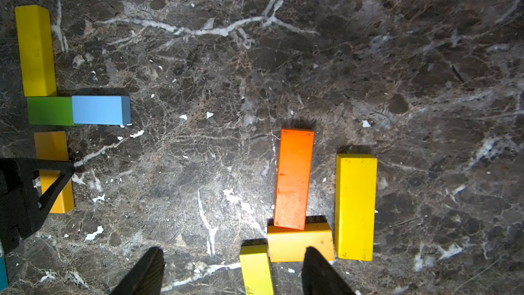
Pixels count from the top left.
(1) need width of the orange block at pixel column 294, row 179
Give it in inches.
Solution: 1.2 in
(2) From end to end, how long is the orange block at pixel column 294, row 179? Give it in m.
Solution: 0.089 m
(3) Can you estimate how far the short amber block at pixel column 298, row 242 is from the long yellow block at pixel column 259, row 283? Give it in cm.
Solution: 5.9 cm
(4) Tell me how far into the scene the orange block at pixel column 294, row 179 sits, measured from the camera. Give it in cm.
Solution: 20.0 cm
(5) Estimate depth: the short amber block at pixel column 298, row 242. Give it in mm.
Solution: 205 mm
